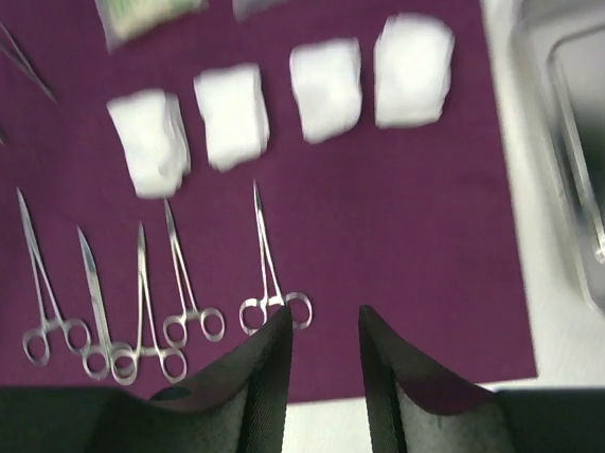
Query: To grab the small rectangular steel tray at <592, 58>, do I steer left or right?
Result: Right.
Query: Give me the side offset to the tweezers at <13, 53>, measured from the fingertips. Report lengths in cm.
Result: 29.8 centimeters to the left.
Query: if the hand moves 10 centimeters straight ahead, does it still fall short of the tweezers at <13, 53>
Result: Yes.
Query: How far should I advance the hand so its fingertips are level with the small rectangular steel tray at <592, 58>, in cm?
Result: 21.9 centimeters.
